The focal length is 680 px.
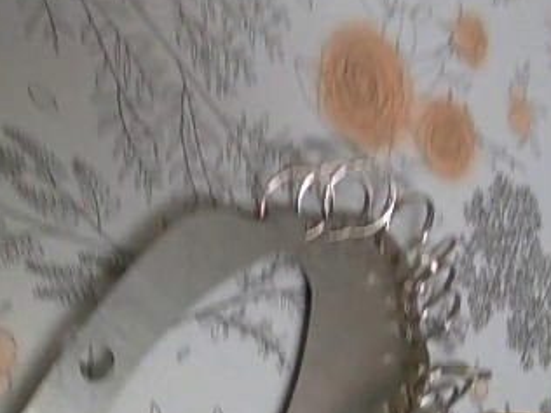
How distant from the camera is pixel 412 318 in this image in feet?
0.765

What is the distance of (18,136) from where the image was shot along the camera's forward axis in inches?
6.12

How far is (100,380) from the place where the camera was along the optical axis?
16.6 cm

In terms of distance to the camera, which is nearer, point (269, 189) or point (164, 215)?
point (164, 215)

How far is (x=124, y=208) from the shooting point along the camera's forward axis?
6.77 inches

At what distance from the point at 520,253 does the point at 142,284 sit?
15.9 centimetres

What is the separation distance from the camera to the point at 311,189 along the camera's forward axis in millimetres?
209

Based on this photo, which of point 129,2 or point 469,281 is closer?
point 129,2

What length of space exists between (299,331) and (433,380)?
0.200ft

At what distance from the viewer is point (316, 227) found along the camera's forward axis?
210 mm

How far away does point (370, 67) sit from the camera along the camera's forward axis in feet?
0.743

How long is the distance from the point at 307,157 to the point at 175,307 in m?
0.063

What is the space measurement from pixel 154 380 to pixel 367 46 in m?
0.126

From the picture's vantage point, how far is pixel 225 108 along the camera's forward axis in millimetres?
192

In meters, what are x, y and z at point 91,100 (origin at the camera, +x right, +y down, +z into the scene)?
(-0.047, -0.027, 0.167)

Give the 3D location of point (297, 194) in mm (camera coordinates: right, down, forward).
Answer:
(6, -4, 206)

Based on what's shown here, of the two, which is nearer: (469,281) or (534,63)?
(469,281)
